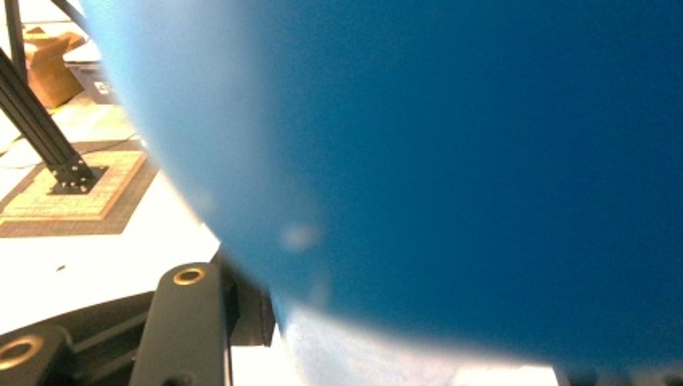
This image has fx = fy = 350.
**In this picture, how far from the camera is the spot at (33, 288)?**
1.026 m

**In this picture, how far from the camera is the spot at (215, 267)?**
0.085 m

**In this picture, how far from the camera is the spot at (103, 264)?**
1.072 m

